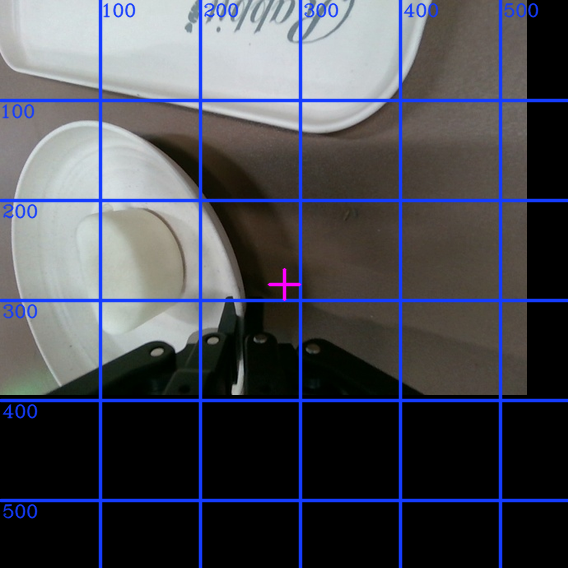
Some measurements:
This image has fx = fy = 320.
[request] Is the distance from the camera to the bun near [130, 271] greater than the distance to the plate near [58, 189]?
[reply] no
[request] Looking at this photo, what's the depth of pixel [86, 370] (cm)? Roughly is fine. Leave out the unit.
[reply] 22
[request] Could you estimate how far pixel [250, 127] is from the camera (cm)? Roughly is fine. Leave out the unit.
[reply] 16
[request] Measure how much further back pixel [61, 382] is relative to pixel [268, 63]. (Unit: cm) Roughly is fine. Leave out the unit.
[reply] 7
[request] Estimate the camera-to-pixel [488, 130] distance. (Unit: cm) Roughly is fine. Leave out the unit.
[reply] 11
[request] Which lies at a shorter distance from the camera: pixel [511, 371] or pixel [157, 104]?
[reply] pixel [511, 371]
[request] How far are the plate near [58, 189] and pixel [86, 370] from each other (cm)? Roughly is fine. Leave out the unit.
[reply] 13
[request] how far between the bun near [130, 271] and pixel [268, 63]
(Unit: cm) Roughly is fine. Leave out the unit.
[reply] 12
